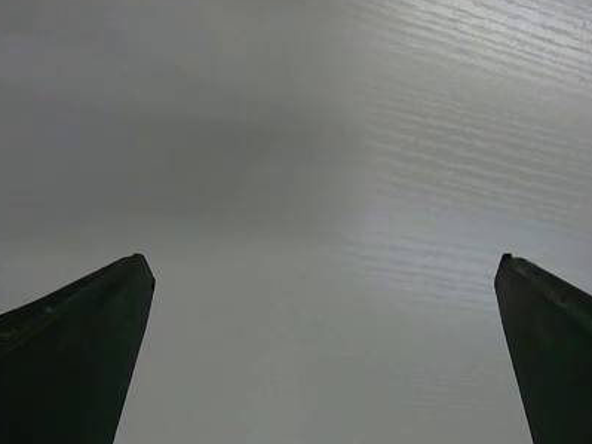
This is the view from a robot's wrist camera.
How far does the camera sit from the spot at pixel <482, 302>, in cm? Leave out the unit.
26.2
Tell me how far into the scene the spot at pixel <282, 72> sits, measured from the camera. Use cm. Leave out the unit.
21.5
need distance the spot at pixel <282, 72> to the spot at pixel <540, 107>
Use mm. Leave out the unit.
104
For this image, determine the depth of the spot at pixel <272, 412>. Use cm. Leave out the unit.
28.2
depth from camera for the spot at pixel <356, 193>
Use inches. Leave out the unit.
9.3
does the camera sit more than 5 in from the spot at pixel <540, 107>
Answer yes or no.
yes
